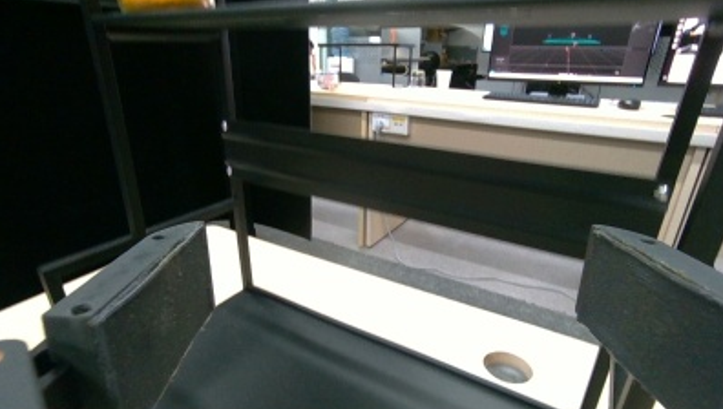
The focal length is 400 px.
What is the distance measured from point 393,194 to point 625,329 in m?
0.221

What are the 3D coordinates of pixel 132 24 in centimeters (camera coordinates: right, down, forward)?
(-15.0, -11.8, 25.8)

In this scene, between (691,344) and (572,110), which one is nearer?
(691,344)

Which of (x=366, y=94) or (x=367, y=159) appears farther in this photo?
(x=366, y=94)

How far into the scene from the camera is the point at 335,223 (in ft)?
6.961

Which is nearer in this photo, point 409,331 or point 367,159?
point 367,159

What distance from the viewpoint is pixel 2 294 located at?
0.925 meters

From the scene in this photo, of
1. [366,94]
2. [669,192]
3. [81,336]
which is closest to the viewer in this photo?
[81,336]

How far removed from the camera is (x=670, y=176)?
0.209 metres

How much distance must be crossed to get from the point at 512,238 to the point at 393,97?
4.650 ft

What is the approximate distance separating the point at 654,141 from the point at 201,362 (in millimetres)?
1385

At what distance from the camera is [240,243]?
0.433 m

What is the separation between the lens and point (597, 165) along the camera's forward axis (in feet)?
4.335

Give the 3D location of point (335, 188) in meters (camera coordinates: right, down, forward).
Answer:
(-0.022, -0.013, 0.326)

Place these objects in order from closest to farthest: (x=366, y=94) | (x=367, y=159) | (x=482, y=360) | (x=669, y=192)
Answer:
(x=669, y=192) < (x=367, y=159) < (x=482, y=360) < (x=366, y=94)

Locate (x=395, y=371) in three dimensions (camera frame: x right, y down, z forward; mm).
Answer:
(29, 143, 338)

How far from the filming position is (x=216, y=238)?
60.3 centimetres

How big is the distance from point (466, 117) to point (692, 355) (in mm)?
1452

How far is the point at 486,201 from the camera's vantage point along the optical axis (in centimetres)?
26.1

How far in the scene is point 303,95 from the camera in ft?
4.801

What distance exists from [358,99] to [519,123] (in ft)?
2.127

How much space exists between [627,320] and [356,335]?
32.0 centimetres

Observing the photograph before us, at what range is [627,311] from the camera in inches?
3.16
